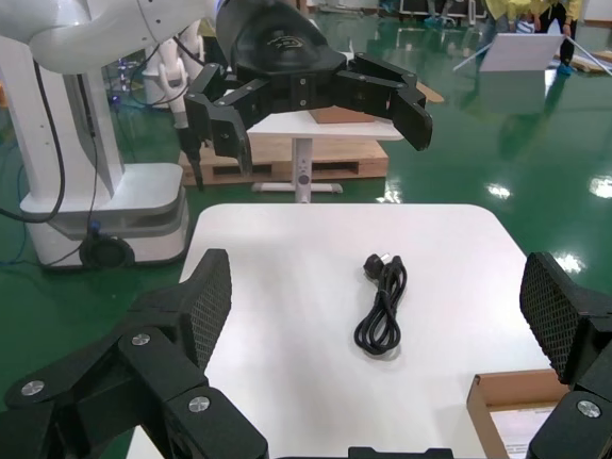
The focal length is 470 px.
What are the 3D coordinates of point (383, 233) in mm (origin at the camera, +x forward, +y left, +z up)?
(835, -142, -8)

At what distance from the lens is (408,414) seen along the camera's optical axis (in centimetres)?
51.4

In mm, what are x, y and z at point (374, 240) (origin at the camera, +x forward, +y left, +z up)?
(820, -122, -19)

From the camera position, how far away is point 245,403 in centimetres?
54.1

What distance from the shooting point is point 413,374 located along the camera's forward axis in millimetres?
563

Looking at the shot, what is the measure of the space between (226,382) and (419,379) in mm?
234

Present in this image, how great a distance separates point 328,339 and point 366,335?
0.05 m

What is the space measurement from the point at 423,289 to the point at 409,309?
52 millimetres

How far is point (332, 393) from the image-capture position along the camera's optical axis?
0.55 m

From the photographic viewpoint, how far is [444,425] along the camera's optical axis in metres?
0.50

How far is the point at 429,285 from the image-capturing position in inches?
27.76

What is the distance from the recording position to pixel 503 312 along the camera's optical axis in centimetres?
64.5

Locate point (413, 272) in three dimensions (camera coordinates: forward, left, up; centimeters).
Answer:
(73.5, -17.4, -6.9)

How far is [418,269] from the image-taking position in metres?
0.74

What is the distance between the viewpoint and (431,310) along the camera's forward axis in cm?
65.8

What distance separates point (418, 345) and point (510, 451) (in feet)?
0.55
